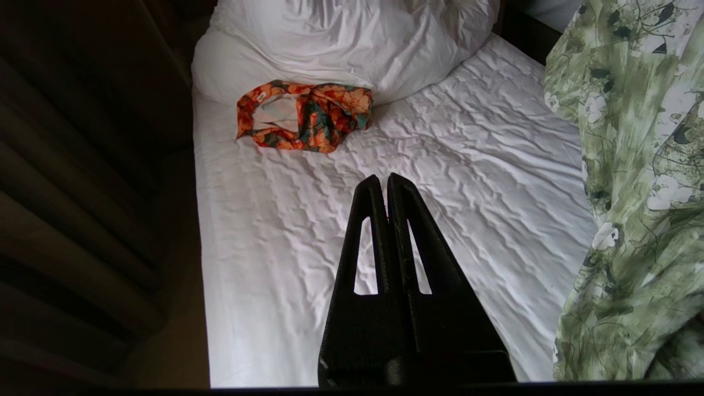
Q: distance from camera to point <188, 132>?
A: Approx. 206.6 centimetres.
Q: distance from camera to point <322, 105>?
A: Approx. 104.2 centimetres.
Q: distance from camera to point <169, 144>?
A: Approx. 209.4 centimetres.
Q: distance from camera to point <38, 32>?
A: Approx. 148.5 centimetres.
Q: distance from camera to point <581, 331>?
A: Approx. 54.7 centimetres.
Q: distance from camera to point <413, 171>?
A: Approx. 94.7 centimetres.
